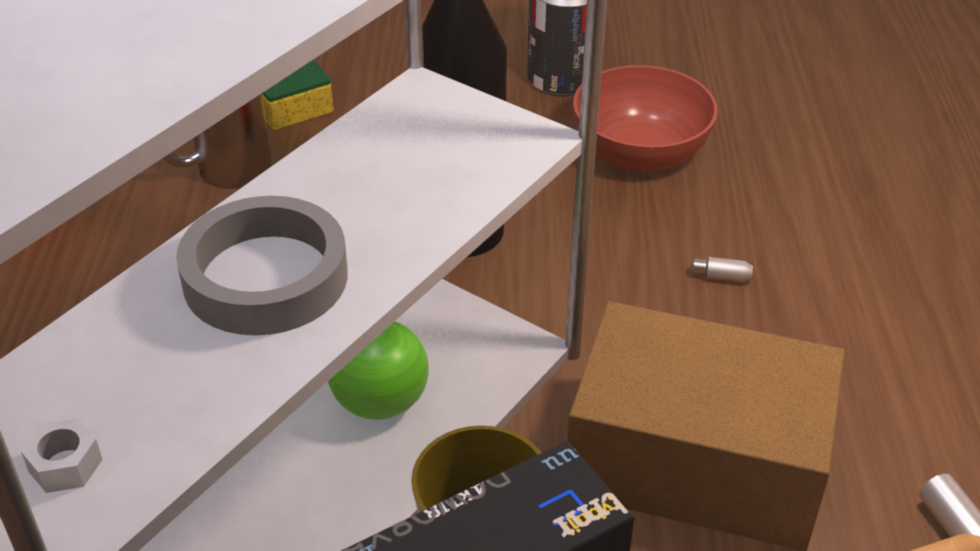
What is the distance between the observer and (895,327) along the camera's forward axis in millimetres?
1031

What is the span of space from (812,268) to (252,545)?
0.533 m

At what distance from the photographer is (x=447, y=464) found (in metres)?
0.811

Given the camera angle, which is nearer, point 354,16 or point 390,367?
point 354,16

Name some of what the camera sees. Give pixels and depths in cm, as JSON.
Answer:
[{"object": "box", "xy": [709, 422], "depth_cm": 84.0}]

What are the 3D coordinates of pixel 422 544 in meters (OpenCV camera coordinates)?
(-0.029, 0.114, 0.530)

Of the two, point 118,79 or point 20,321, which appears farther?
point 20,321

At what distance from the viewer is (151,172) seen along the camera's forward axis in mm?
1181

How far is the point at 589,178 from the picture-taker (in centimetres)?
88.0

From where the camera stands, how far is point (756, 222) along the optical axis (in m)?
1.131

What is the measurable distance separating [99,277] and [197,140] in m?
0.157

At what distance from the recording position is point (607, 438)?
33.40 inches

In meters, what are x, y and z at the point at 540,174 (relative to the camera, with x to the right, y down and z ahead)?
(0.033, -0.067, 0.829)

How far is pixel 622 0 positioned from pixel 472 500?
3.214 ft

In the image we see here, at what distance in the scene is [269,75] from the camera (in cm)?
55.7

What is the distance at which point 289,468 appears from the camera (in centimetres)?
90.3

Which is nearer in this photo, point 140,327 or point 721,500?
point 140,327

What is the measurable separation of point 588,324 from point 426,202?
271 mm
